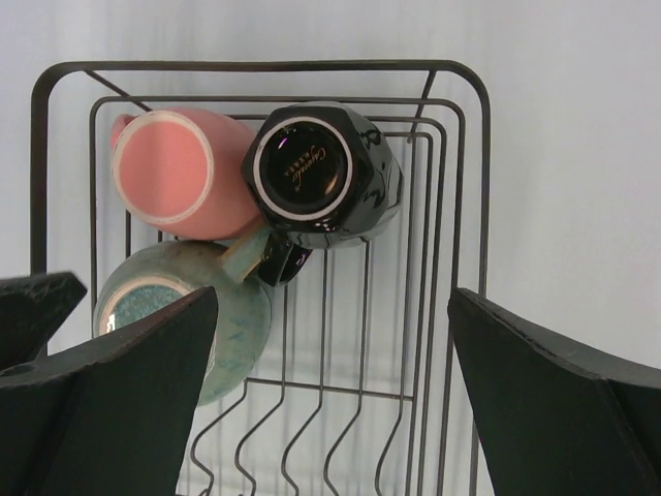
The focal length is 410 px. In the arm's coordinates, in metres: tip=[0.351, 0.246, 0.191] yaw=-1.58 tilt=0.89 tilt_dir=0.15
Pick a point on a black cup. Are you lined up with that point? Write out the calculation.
Black cup: pixel (322, 173)
Where the gripper would land if lowered vertically: (375, 269)
Offset right in the picture ≈ -0.010 m
Offset up in the picture ≈ 0.052 m
Picture right, in the arm's axes = (cos(yaw), sin(yaw)) = (cos(-1.58), sin(-1.58)) = (-0.009, -1.000)
Picture up, in the arm's axes = (-sin(yaw), cos(yaw)) = (1.000, -0.009)
Move = offset right × picture right + offset up × picture up = -0.010 × (-0.009, -1.000) + 0.052 × (1.000, -0.009) = (0.052, 0.010) m
New position = tip + move = (0.351, 0.246) + (0.052, 0.010) = (0.403, 0.256) m
Length of the move = √(0.052² + 0.010²) = 0.053 m
Lined up (within 0.02 m)? 0.053 ≥ 0.02, so no
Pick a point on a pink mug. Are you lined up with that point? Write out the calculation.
Pink mug: pixel (178, 157)
Where the gripper would land if lowered vertically: (375, 269)
Offset right in the picture ≈ -0.087 m
Offset up in the picture ≈ 0.063 m
Picture right, in the arm's axes = (cos(yaw), sin(yaw)) = (cos(-1.58), sin(-1.58)) = (-0.009, -1.000)
Picture up, in the arm's axes = (-sin(yaw), cos(yaw)) = (1.000, -0.009)
Move = offset right × picture right + offset up × picture up = -0.087 × (-0.009, -1.000) + 0.063 × (1.000, -0.009) = (0.064, 0.086) m
New position = tip + move = (0.351, 0.246) + (0.064, 0.086) = (0.415, 0.332) m
Length of the move = √(0.064² + 0.086²) = 0.107 m
Lined up (within 0.02 m)? 0.107 ≥ 0.02, so no
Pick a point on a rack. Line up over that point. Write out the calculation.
Rack: pixel (407, 443)
Where the gripper would land if lowered vertically: (375, 269)
Offset right in the picture ≈ 0.024 m
Offset up in the picture ≈ -0.138 m
Picture right, in the arm's axes = (cos(yaw), sin(yaw)) = (cos(-1.58), sin(-1.58)) = (-0.009, -1.000)
Picture up, in the arm's axes = (-sin(yaw), cos(yaw)) = (1.000, -0.009)
Move = offset right × picture right + offset up × picture up = 0.024 × (-0.009, -1.000) + (-0.138) × (1.000, -0.009) = (-0.138, -0.023) m
New position = tip + move = (0.351, 0.246) + (-0.138, -0.023) = (0.213, 0.223) m
Length of the move = √((-0.138)² + (-0.023)²) = 0.140 m
Lined up already (within 0.02 m)? 0.140 ≥ 0.02, so no
